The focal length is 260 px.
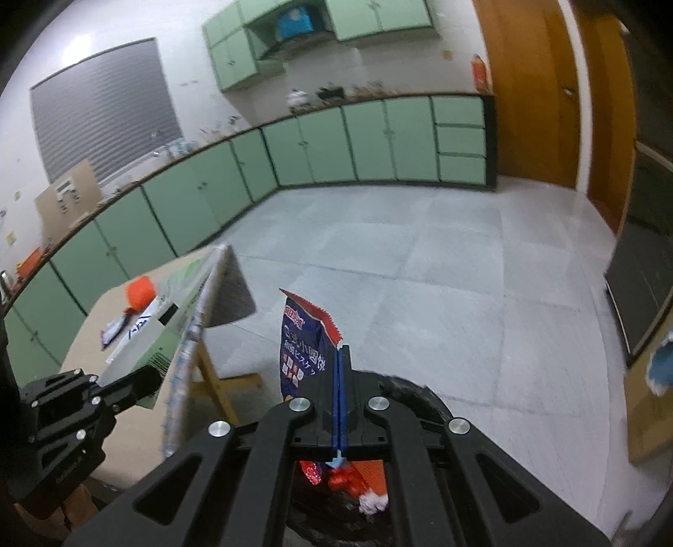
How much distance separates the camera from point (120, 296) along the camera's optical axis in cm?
56.0

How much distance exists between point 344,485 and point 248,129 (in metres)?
2.724

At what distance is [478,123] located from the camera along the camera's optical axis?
1.344 meters

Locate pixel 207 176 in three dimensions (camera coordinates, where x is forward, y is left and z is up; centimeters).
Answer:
(183.4, 107.9, 92.4)

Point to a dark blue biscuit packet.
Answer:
(305,345)

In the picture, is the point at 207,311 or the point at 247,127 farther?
the point at 247,127

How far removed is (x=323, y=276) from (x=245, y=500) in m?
1.244

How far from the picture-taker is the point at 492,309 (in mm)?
881

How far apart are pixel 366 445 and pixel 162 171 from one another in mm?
2129

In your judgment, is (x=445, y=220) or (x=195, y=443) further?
(x=445, y=220)

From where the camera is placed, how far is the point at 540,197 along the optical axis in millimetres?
1482

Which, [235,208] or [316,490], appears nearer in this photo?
[316,490]

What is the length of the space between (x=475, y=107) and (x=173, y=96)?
8.926 ft

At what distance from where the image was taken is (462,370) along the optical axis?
0.740 meters

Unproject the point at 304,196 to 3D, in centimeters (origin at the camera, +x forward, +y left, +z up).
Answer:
(231.0, 30.5, 84.7)

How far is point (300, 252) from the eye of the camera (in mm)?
1514

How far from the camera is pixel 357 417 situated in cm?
8.1

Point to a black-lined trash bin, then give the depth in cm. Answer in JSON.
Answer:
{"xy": [417, 394], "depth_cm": 42.8}

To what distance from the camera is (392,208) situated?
67.34 inches
